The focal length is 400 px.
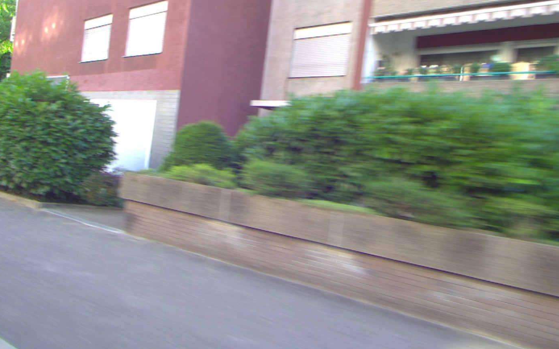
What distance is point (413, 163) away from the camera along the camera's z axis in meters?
4.52

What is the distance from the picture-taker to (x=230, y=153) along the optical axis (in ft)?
21.7

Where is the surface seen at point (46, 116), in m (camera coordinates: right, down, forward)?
(-4.50, -1.08, 7.28)

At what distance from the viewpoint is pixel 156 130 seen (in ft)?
36.1

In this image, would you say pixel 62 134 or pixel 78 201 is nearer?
pixel 62 134

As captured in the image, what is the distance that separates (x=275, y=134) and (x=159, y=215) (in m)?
2.07

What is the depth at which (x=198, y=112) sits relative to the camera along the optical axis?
36.5 feet

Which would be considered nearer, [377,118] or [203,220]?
[377,118]

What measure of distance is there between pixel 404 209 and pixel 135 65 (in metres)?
10.0

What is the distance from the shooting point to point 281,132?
5.28 m

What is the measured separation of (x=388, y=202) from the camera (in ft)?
14.3

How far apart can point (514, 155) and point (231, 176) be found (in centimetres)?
333

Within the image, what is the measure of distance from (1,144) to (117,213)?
250 cm

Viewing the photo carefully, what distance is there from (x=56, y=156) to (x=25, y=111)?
1.02 metres

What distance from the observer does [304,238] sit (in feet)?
15.4

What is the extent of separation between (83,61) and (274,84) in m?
7.22

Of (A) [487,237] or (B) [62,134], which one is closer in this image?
(A) [487,237]

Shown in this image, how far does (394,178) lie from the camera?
4776 millimetres

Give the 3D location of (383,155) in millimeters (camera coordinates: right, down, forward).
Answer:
(1145, -203, 4570)

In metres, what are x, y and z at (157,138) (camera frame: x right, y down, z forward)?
(-3.46, -0.99, 10.97)

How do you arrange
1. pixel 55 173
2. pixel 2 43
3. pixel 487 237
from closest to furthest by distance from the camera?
1. pixel 487 237
2. pixel 55 173
3. pixel 2 43

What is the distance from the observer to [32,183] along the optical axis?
7.13m

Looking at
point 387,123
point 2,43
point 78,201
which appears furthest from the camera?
point 2,43
